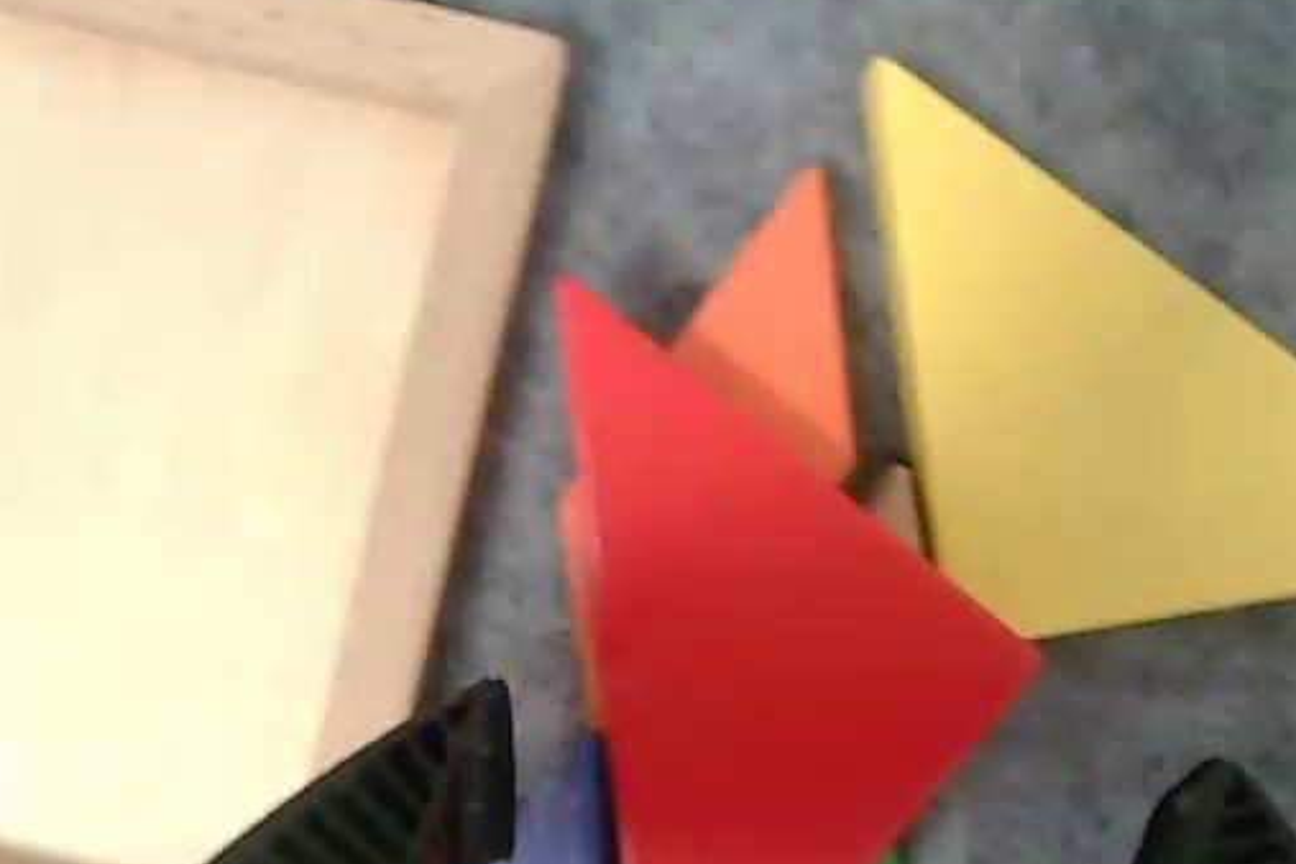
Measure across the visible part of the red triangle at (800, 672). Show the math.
Actual span ≈ 4.7 cm
Edges: (602, 696), (1029, 646)
Apparent span = sqrt((1029 - 602)^2 + (696 - 646)^2) = 430 px
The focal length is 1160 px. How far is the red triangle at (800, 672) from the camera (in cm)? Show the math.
Distance from the camera = focal length * actual span / apparent span = 1160 * 4.7 / 430 = 12.7 cm
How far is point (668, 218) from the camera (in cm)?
14.5
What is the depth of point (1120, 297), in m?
0.13
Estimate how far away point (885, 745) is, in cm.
12.8
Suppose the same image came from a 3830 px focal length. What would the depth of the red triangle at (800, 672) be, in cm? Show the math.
Distance from the camera = focal length * actual span / apparent span = 3830 * 4.7 / 430 = 41.9 cm
